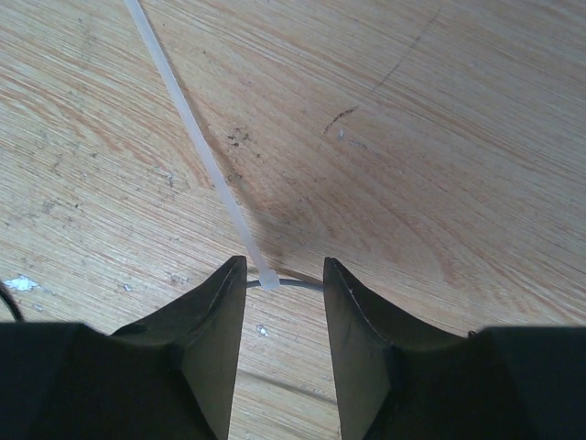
How far from the camera would you say point (54, 17) is? Reply in plain English.
I'd say 143 millimetres.
Give me the depth of point (296, 312). Reply in plain English.
Looks like 172 millimetres.
Say the depth of point (258, 79). Reply in plain English.
The camera is 145 millimetres from point (258, 79).
In this picture, how far from the camera is point (175, 291)? Reply in plain English.
The depth is 173 millimetres.
How much deeper does point (541, 323) sit in the image than point (470, 93)? Reply in plain English.
That's about 25 millimetres.
Say whether point (146, 137) is located less than 300 millimetres from the camera that shot this.
yes
Judging from the image, how far is point (258, 79) from point (54, 17)? Reply in plain English.
The distance is about 85 millimetres.
How far off is point (470, 93) from point (146, 137)? Reply in plain English.
135 millimetres or so.
